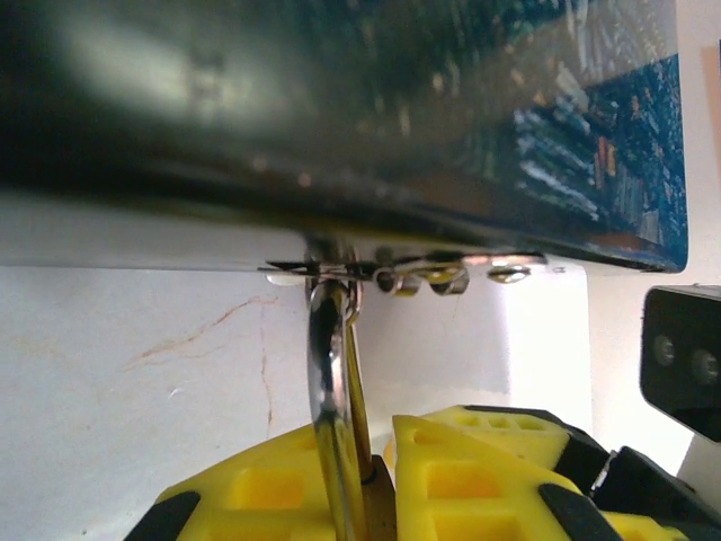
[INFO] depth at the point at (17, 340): 84 mm
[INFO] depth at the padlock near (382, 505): 77 mm
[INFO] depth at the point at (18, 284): 84 mm
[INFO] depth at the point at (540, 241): 63 mm
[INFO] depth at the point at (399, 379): 187 mm
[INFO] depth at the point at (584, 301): 474 mm
